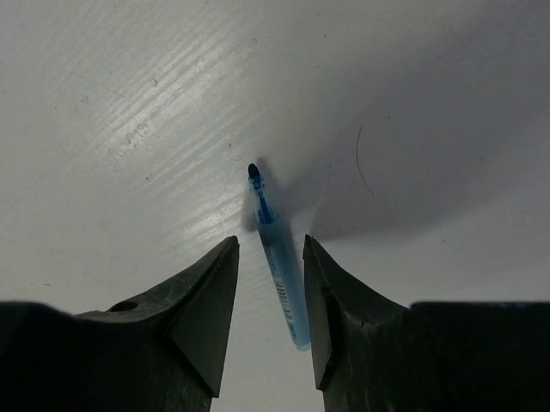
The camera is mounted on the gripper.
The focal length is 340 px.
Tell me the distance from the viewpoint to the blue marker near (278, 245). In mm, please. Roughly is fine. Close to 153 mm.
